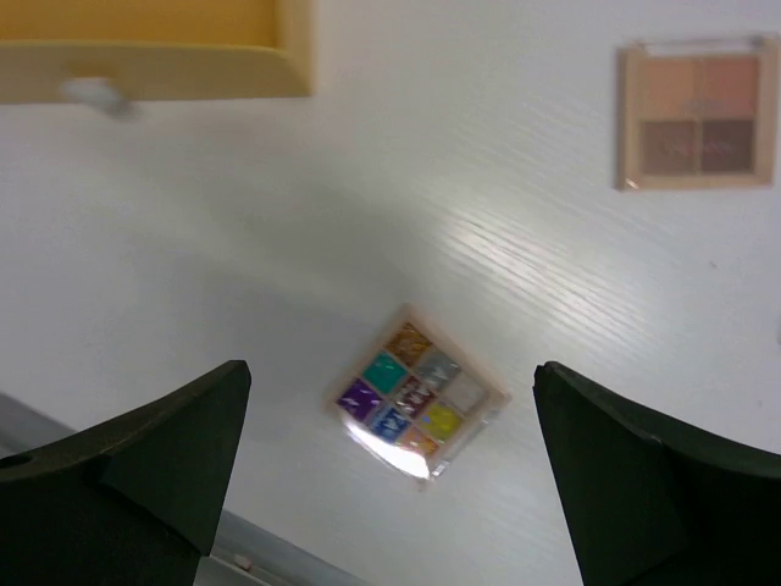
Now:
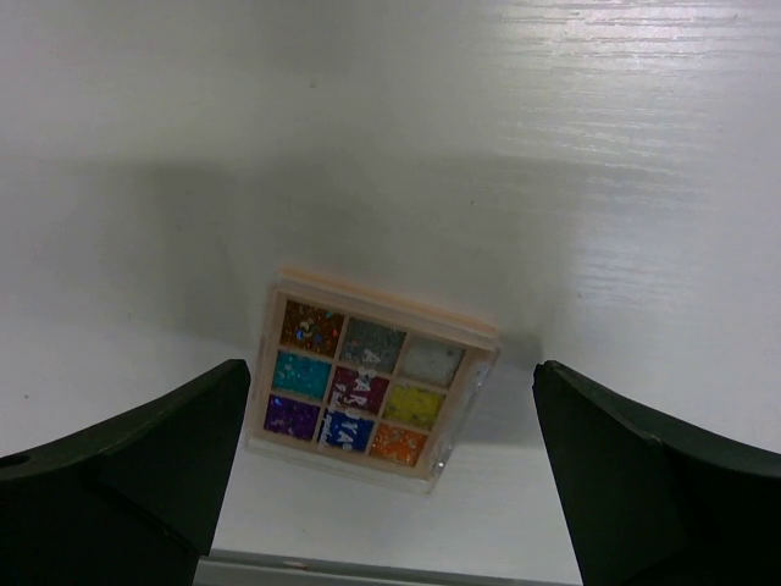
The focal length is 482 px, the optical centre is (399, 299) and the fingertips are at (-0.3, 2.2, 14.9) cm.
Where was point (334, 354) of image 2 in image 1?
[412, 367]
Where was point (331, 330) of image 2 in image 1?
[420, 350]
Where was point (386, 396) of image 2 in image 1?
[428, 407]
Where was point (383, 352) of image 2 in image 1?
[442, 377]
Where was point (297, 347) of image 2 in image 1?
[393, 353]
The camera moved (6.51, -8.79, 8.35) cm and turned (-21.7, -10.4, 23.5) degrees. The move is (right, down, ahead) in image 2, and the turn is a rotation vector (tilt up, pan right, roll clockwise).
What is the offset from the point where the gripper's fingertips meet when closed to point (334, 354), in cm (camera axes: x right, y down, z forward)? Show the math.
In image 1: (412, 367)
Lens distortion: small
Without the rotation = (412, 367) rotated by (21.7, 10.4, -23.5) degrees = (490, 156)
Parallax in y = 156 - 354 = -198 px
Pixels from centre = 156 - 299 = -143 px
Depth = (focal length × move down - pixels from centre × move ahead) / parallax = (482 × (-8.79) - (-143) × 8.35) / (-198) = (-4236.78 - (-1194.05)) / (-198) = -3042.73 / (-198) = 15.4 cm
Right of the camera = (x - centre x) × depth / focal length = (334 - 399) × 15.4 / 482 = -2.1 cm
Down from the camera = (y - centre y) × depth / focal length = (354 - 299) × 15.4 / 482 = 1.8 cm
Offset = (right, down, depth) - fingertips = (-2.1, 1.8, 15.4) - (-0.3, 2.2, 14.9) = (-1.8, -0.4, 0.5) cm
If I closed now, would that point be between the fingertips? maybe
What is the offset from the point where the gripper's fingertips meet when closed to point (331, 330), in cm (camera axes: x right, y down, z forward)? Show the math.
In image 1: (420, 350)
Lens distortion: small
Without the rotation = (420, 350) rotated by (21.7, 10.4, -23.5) degrees = (491, 135)
Parallax in y = 135 - 330 = -195 px
Pixels from centre = 135 - 299 = -164 px
Depth = (focal length × move down - pixels from centre × move ahead) / parallax = (482 × (-8.79) - (-164) × 8.35) / (-195) = (-4236.78 - (-1369.4)) / (-195) = -2867.38 / (-195) = 14.7 cm
Right of the camera = (x - centre x) × depth / focal length = (331 - 399) × 14.7 / 482 = -2.1 cm
Down from the camera = (y - centre y) × depth / focal length = (330 - 299) × 14.7 / 482 = 0.9 cm
Offset = (right, down, depth) - fingertips = (-2.1, 0.9, 14.7) - (-0.3, 2.2, 14.9) = (-1.8, -1.3, -0.2) cm
If I closed now, would that point be between the fingertips? maybe
